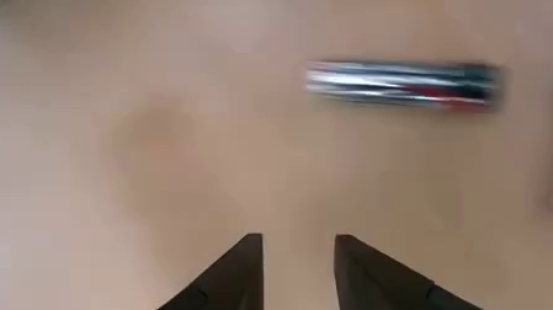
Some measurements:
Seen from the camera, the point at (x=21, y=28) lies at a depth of one hundred seventy-six millimetres.
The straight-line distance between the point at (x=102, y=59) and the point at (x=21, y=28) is forty-eight millimetres.
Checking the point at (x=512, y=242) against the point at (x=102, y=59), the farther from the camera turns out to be the point at (x=102, y=59).
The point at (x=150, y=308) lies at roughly one hundred fifty-five millimetres from the camera.
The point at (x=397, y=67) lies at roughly one hundred twenty-five millimetres from the camera.
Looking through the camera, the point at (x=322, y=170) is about one hundred thirty-three millimetres away.
